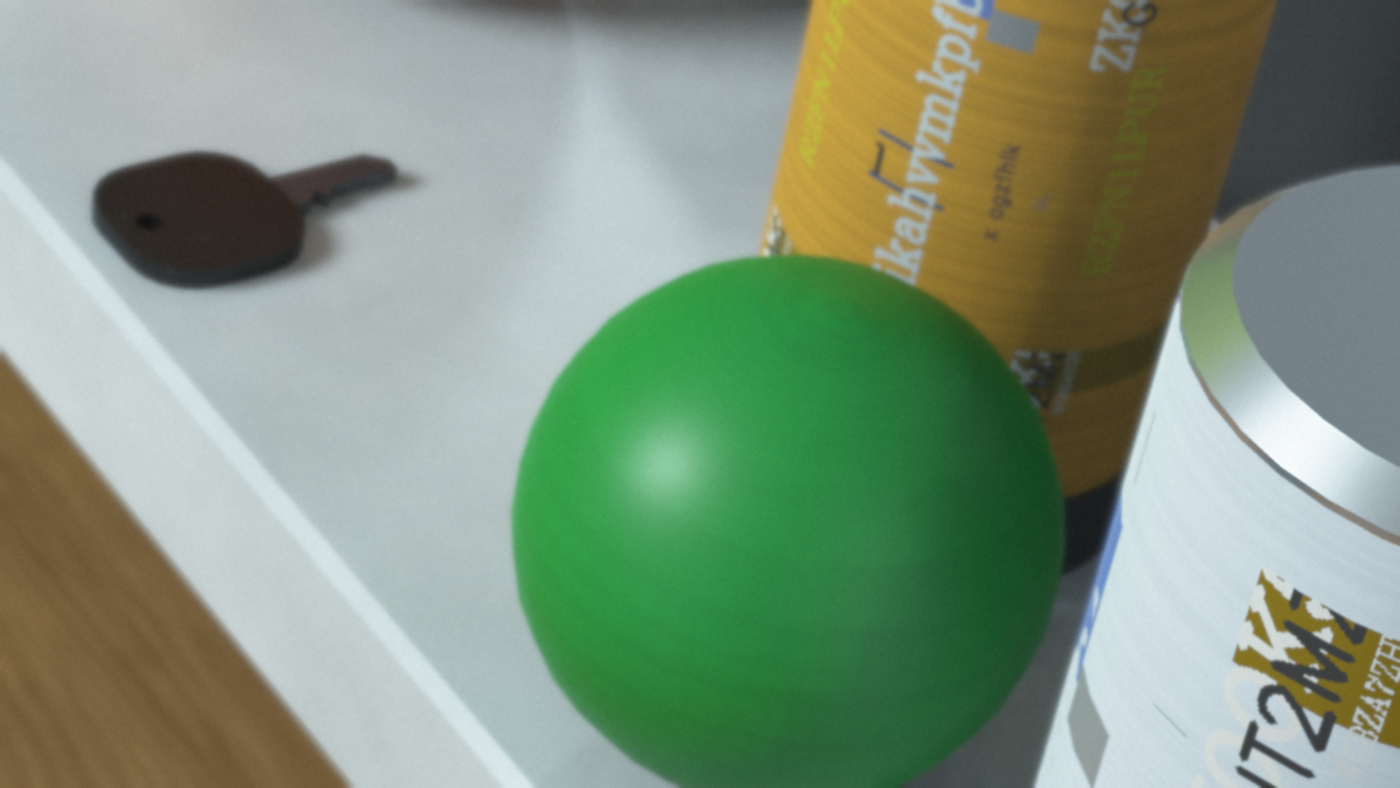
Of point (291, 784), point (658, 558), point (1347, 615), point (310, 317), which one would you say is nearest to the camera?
point (1347, 615)

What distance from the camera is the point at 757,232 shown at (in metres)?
0.602

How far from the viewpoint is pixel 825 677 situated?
0.462 m

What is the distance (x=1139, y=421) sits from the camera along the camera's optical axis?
53.9cm

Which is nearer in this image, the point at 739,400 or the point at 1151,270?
the point at 739,400

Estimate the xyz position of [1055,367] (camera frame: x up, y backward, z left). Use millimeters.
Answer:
(3, -520, -45)

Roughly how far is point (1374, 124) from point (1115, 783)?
207 mm

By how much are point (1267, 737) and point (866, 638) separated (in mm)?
83

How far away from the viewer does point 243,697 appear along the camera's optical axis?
6.118 feet

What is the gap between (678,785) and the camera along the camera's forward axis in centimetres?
48.7

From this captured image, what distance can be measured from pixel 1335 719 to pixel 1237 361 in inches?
1.36

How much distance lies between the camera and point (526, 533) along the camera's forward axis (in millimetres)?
479

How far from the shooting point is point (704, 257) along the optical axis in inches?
23.39

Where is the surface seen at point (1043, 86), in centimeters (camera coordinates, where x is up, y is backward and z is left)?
(3.7, -49.4, -4.2)

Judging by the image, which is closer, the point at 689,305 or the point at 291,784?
the point at 689,305

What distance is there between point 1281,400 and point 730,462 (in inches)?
3.87

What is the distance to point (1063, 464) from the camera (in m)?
0.532
